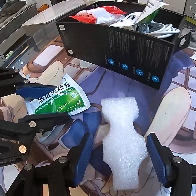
Which one is more distant from the lens: the black box at pixel 124,52 or the surface at 36,128?
Answer:
The black box at pixel 124,52
Which one is more distant from the lens: the surface at 165,50 or the surface at 140,87?
Answer:
The surface at 140,87
Which one is more distant from the lens: the surface at 184,67 or the surface at 157,58?
Answer:
The surface at 184,67
Which one is more distant from the lens: the surface at 99,154 or the surface at 91,7?
Answer:
The surface at 91,7
